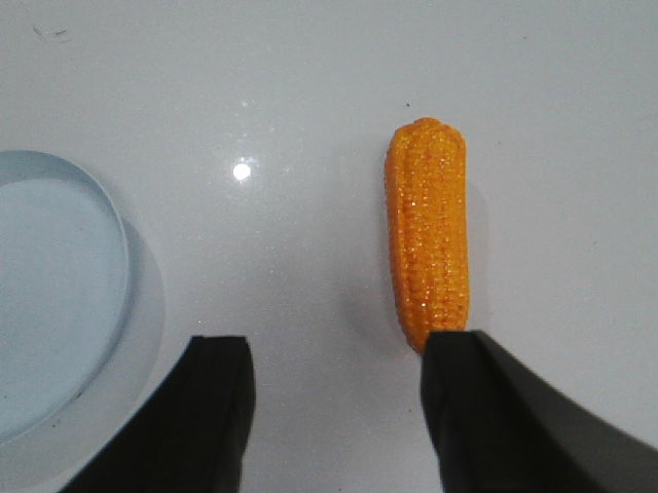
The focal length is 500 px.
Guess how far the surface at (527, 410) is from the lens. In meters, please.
approx. 0.081 m
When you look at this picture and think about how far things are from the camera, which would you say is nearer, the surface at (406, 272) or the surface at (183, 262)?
the surface at (406, 272)
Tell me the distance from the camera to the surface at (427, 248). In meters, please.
approx. 0.260 m
